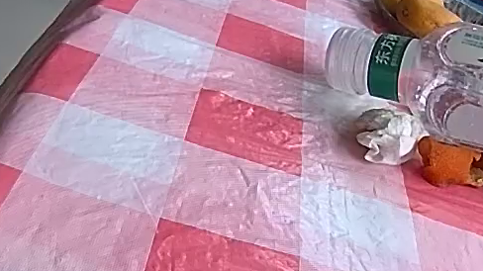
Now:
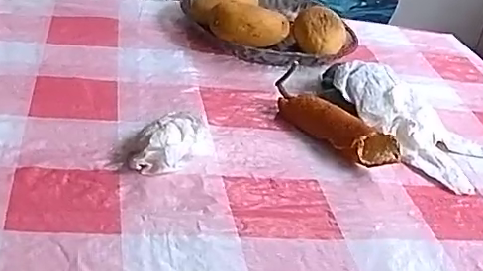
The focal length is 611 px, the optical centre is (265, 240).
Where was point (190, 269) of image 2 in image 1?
[364, 227]
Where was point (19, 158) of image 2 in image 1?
[205, 80]
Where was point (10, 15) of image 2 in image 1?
out of view
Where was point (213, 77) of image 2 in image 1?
hidden
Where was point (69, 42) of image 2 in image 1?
out of view
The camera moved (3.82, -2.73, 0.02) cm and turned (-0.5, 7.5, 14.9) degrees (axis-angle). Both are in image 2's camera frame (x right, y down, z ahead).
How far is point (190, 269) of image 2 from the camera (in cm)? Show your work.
Match in image 1: (364, 227)
Lens distortion: small
Corrected for the turn = (364, 227) rotated by (0.5, -7.5, -14.9) degrees = (277, 207)
Shift in x = 277 − 190 = 87 px
Pixels from centre = 277 − 265 = 12 px
Depth = (focal length × move right − pixels from centre × move ahead) / shift = (611 × 3.82 − 12 × 0.02) / 87 = (2334.02 − 0.24) / 87 = 2333.78 / 87 = 26.8 cm
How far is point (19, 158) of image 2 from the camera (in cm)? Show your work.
Match in image 1: (205, 80)
Lens distortion: too large to triangulate
Estimated depth ≈ 30.5 cm
